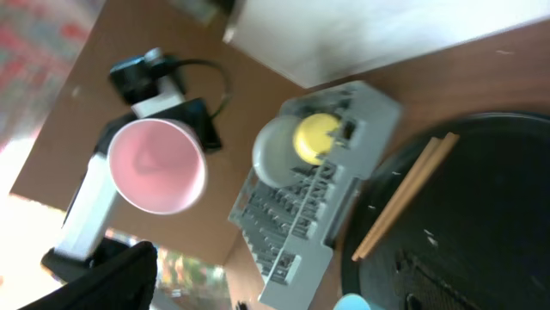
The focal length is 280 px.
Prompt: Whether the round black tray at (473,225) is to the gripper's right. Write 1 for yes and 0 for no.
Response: 1

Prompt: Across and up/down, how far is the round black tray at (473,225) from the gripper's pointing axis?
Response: Right by 23.9 cm and down by 14.3 cm.

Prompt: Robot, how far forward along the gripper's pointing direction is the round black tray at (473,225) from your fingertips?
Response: Around 19.7 cm.

